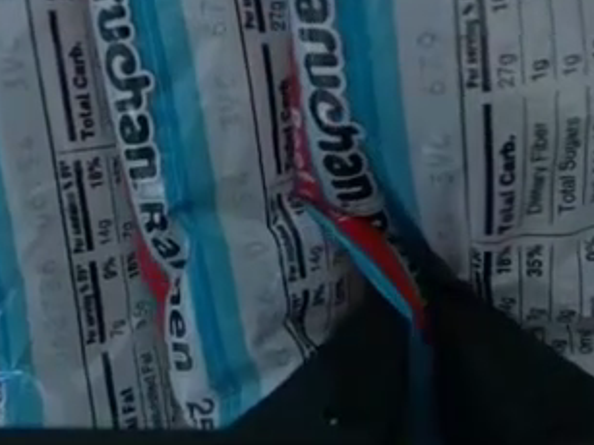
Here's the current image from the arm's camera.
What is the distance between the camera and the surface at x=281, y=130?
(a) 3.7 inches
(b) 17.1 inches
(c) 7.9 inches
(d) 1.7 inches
a
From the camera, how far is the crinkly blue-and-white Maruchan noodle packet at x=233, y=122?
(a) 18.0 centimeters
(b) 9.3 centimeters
b
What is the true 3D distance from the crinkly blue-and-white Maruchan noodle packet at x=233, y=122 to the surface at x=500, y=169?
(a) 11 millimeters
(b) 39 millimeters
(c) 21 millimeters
b
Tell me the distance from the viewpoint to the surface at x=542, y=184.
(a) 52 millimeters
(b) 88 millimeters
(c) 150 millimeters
b
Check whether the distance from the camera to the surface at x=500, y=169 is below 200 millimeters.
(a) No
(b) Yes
b
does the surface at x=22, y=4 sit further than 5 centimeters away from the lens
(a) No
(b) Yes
b
